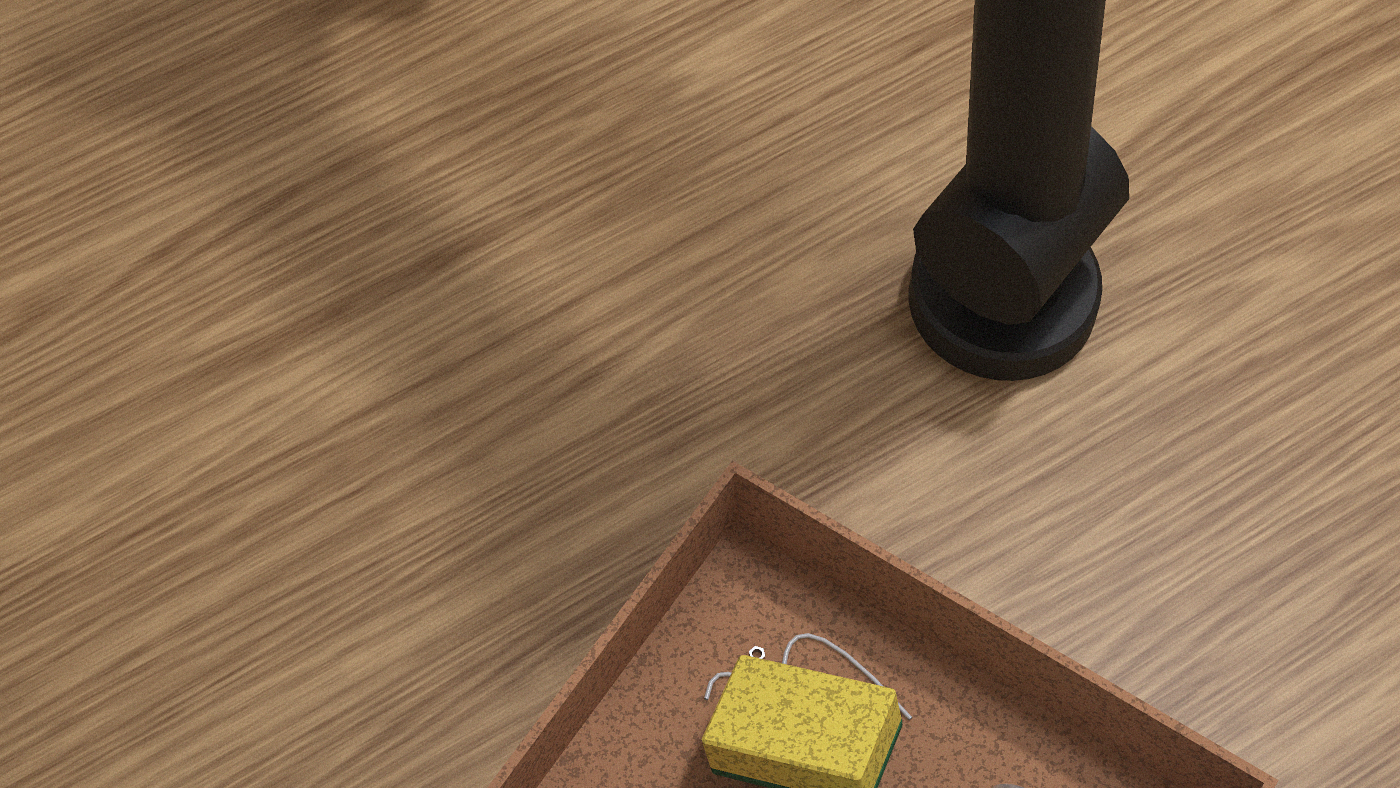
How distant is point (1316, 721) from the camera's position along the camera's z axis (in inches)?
66.92

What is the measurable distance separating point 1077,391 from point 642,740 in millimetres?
402

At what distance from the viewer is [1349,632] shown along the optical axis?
5.684 ft

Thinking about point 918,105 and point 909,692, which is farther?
point 918,105

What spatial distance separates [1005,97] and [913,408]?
0.933 ft

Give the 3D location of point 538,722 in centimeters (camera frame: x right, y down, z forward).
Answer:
(-10.0, 20.3, 160.8)

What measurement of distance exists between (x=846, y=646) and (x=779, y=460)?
0.15 metres

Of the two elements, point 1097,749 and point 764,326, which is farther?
point 764,326

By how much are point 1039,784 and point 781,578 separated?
219 millimetres

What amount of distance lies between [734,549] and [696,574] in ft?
0.10

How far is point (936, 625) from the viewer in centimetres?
169.7

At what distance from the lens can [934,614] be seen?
1686mm

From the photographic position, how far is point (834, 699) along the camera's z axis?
1616mm

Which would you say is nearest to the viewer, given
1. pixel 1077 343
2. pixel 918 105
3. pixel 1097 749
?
pixel 1097 749

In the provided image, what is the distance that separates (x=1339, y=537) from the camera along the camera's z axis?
1768 millimetres

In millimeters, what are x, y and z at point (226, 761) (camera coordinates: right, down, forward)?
(-304, 236, 1671)

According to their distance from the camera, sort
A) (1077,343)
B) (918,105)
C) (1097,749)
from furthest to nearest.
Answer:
1. (918,105)
2. (1077,343)
3. (1097,749)

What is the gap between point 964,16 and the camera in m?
1.99

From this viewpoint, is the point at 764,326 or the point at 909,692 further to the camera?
the point at 764,326

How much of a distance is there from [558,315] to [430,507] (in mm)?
175

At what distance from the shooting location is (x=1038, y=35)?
5.088 ft

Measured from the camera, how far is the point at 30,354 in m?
1.82

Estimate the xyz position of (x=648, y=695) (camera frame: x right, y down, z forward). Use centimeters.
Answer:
(-3.4, 19.6, 169.7)
